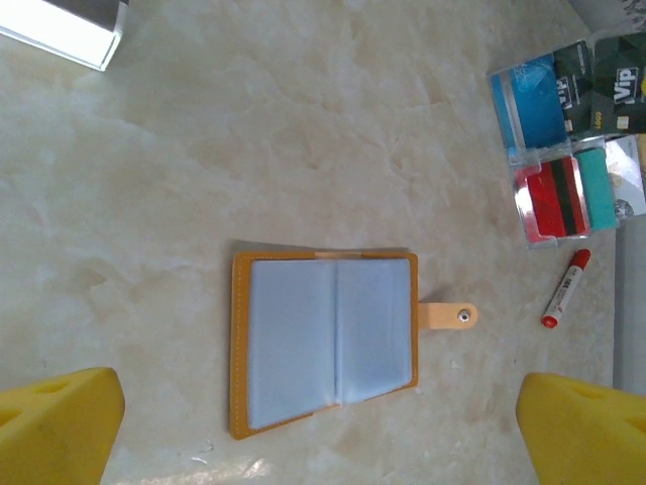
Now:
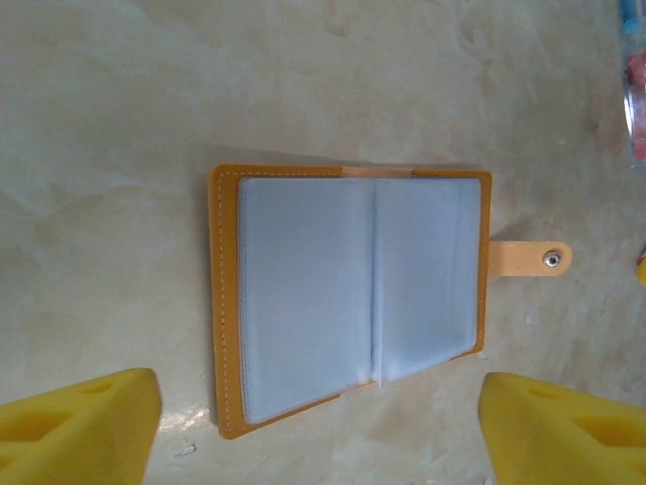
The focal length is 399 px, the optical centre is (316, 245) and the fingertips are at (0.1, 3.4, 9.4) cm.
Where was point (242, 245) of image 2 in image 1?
[252, 304]
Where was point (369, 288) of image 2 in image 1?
[333, 335]
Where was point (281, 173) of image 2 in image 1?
[276, 257]
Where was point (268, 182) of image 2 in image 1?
[269, 263]
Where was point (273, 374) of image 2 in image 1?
[268, 394]
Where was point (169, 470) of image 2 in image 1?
[193, 463]
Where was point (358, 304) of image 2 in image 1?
[326, 347]
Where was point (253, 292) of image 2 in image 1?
[257, 336]
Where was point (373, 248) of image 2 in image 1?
[336, 307]
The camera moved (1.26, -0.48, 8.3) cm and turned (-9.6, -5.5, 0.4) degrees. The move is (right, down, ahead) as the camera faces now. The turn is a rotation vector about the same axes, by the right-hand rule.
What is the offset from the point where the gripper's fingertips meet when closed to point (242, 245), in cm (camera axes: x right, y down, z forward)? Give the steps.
In image 1: (252, 304)
Lens distortion: small
Corrected for the turn = (252, 304) rotated by (9.6, 5.5, -0.4) degrees = (292, 237)
Parallax in x = 292 - 242 = 50 px
Pixels from centre = 292 - 316 = -24 px
Depth = (focal length * move right - pixels from centre * move ahead) / parallax = (399 * 1.26 - (-24) * 8.3) / 50 = (502.74 - (-199.2)) / 50 = 701.94 / 50 = 14.0 cm
Right of the camera = (x - centre x) * depth / focal length = (242 - 316) * 14.0 / 399 = -2.6 cm
Down from the camera = (y - centre y) * depth / focal length = (245 - 245) * 14.0 / 399 = 0.0 cm
From the fingertips = (right, down, depth) - fingertips = (-2.6, 0.0, 14.0) - (0.1, 3.4, 9.4) = (-2.7, -3.4, 4.6) cm
Between the fingers? no
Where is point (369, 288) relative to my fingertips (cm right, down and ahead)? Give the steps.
In image 1: (333, 335)
Lens distortion: small
Corrected for the turn = (333, 335) rotated by (9.6, 5.5, -0.4) degrees = (371, 267)
Parallax in y = 267 - 288 = -21 px
Pixels from centre = 267 - 245 = 22 px
Depth = (focal length * move down - pixels from centre * move ahead) / parallax = (399 * (-0.48) - 22 * 8.3) / (-21) = (-191.52 - 182.6) / (-21) = -374.12 / (-21) = 17.8 cm
Right of the camera = (x - centre x) * depth / focal length = (369 - 316) * 17.8 / 399 = 2.4 cm
Down from the camera = (y - centre y) * depth / focal length = (288 - 245) * 17.8 / 399 = 1.9 cm
From the fingertips = (right, down, depth) - fingertips = (2.4, 1.9, 17.8) - (0.1, 3.4, 9.4) = (2.3, -1.5, 8.4) cm
Between the fingers? no
